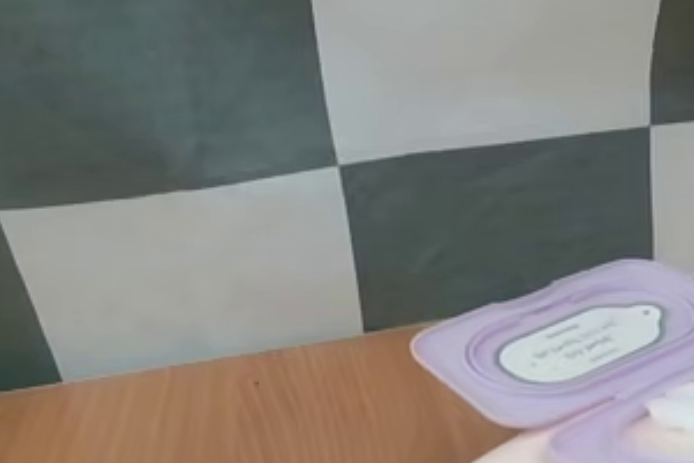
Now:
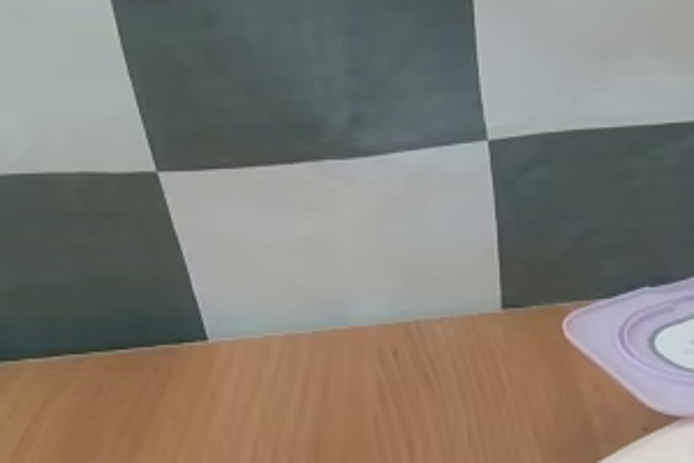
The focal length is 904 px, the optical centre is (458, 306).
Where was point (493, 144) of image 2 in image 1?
[344, 169]
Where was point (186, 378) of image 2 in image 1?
[37, 423]
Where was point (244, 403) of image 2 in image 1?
[99, 445]
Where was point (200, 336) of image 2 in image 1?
[52, 379]
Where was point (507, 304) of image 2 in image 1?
[368, 328]
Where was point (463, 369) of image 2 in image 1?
[325, 394]
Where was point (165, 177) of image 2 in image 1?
[4, 215]
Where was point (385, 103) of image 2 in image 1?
[231, 132]
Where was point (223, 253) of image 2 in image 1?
[71, 291]
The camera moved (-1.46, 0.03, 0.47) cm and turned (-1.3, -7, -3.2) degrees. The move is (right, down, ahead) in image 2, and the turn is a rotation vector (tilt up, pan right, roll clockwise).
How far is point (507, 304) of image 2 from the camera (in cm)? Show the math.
Match in image 1: (368, 328)
Lens distortion: small
Corrected for the turn = (368, 328) rotated by (1.3, 7, 3.2) degrees = (478, 305)
Disparity in x = 478 − 507 = -29 px
Pixels from centre = 478 − 458 = 20 px
Depth = (focal length × move right − pixels from centre × move ahead) ÷ disparity = (904 × (-1.46) − 20 × 0.47) ÷ (-29) = (-1319.84 − 9.4) ÷ (-29) = -1329.24 ÷ (-29) = 45.8 cm
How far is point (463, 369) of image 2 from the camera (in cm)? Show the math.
Match in image 1: (325, 394)
Lens distortion: small
Corrected for the turn = (325, 394) rotated by (1.3, 7, 3.2) degrees = (432, 368)
Disparity in x = 432 − 463 = -31 px
Pixels from centre = 432 − 458 = -26 px
Depth = (focal length × move right − pixels from centre × move ahead) ÷ disparity = (904 × (-1.46) − (-26) × 0.47) ÷ (-31) = (-1319.84 − (-12.22)) ÷ (-31) = -1307.62 ÷ (-31) = 42.2 cm
